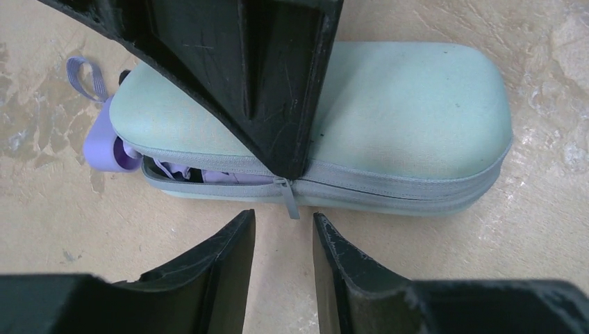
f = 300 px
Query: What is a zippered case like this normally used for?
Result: Storing and protecting small items
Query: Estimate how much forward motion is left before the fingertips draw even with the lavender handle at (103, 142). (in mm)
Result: 42
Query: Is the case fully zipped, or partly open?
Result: Partly open
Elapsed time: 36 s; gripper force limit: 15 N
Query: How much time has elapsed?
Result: 36 s
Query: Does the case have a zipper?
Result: Yes, a zipper runs along the side of the case.
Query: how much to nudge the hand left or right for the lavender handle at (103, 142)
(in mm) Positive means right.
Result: -103
